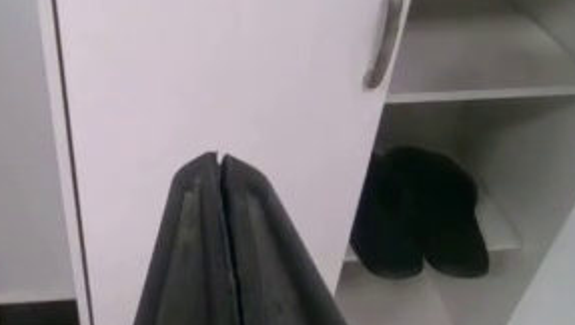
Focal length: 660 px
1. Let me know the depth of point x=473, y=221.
around 80.2 cm
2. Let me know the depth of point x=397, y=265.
around 74.0 cm
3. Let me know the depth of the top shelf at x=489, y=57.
around 70.6 cm
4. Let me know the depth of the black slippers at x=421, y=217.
around 79.6 cm
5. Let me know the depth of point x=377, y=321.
around 95.0 cm
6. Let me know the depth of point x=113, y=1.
around 44.8 cm
